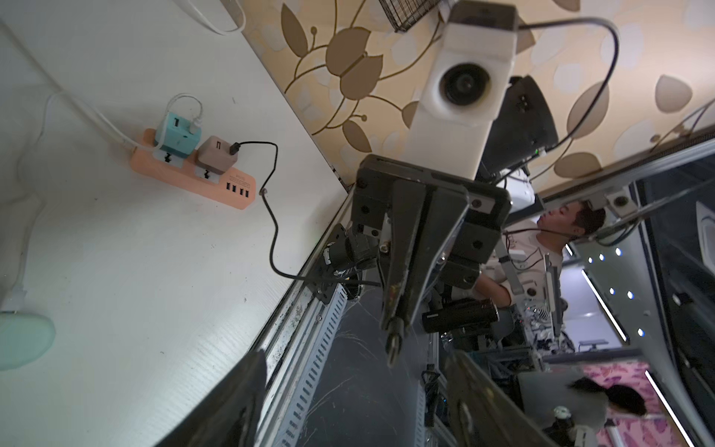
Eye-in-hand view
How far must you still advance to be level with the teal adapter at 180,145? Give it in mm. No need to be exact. About 269mm.
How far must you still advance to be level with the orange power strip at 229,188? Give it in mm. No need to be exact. About 308mm.
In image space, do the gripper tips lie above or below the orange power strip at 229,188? Below.
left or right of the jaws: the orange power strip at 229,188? Left.
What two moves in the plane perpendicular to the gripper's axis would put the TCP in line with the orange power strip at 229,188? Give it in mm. Left: 198mm, then down: 43mm.
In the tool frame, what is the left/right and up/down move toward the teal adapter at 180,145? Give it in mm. Left: 228mm, then up: 26mm.
